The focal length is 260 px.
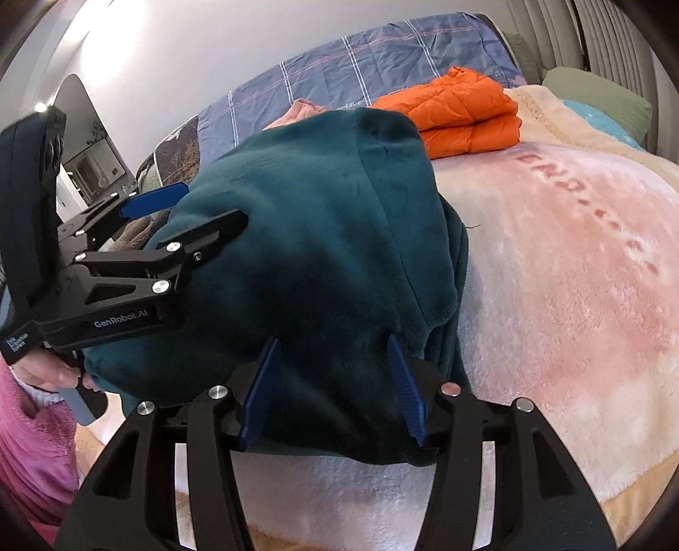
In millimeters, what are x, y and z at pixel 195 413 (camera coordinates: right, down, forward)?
(-43, 42, 62)

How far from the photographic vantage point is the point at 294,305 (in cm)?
12.1

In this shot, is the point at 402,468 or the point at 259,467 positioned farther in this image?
the point at 259,467

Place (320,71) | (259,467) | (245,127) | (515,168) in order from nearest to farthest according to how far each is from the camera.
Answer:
(259,467) → (515,168) → (320,71) → (245,127)

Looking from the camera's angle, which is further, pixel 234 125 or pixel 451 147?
pixel 234 125

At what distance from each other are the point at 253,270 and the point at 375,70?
106.9 centimetres

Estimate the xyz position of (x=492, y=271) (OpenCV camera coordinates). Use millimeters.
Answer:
(108, -2, 156)

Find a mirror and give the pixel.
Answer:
(89, 144)

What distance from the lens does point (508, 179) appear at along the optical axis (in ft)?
0.66

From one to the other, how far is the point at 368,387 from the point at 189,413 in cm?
7.7

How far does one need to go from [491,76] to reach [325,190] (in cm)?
103.8

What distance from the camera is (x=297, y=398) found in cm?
11.0

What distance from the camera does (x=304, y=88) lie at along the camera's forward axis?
2.926 feet

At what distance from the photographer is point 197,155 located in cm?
112.7

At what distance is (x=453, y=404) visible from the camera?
6.7 centimetres

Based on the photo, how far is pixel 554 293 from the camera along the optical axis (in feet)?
0.39

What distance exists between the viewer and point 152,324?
0.272 feet

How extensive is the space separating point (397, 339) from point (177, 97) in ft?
5.72
